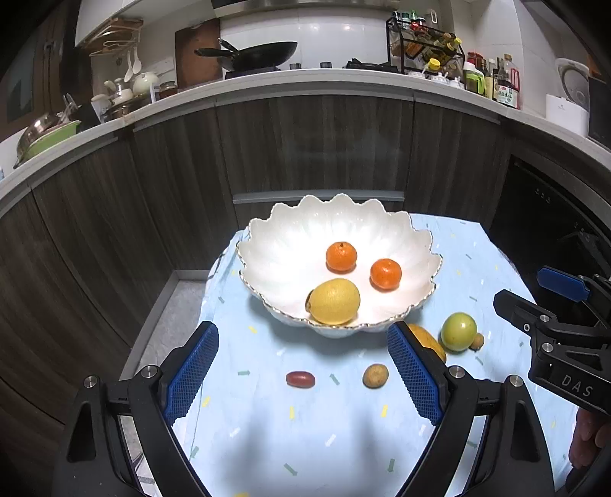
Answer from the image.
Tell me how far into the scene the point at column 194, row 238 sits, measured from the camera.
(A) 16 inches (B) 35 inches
(B)
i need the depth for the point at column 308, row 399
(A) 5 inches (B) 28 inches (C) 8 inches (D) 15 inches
(C)
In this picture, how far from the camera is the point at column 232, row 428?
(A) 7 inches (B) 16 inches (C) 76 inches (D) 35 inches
(A)
